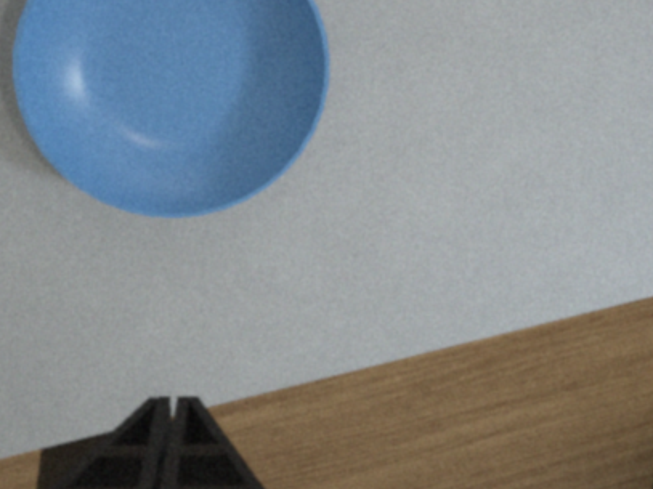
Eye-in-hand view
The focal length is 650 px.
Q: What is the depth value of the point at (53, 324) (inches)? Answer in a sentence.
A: In this image, the depth of the point at (53, 324) is roughly 18.0 inches.
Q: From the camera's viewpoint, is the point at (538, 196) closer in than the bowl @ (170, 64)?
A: Nope
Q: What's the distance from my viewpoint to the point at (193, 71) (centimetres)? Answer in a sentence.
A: The depth of the point at (193, 71) is 38.5 centimetres.
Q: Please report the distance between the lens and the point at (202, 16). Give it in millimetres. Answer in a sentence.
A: Relative to the camera, the point at (202, 16) sits at a depth of 370 millimetres.
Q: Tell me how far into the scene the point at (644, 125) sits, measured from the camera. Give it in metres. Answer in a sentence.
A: In this image, the depth of the point at (644, 125) is roughly 0.507 metres.
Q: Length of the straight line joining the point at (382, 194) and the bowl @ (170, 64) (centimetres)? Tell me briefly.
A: Straight-line distance, the point at (382, 194) to the bowl @ (170, 64): 18.0 centimetres.
